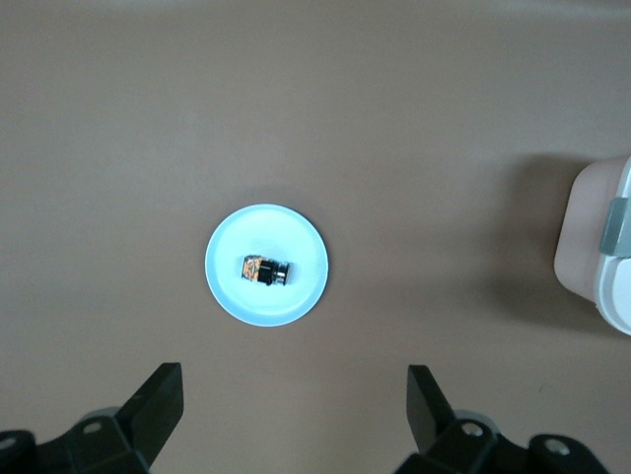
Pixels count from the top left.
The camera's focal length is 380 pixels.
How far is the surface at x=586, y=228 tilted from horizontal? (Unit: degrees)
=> 81
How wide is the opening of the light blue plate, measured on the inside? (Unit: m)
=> 0.175
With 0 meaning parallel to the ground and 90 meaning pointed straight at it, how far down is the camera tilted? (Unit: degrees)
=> 83
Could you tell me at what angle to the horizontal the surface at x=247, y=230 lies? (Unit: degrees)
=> 3
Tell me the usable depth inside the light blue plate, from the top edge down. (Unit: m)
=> 0.012
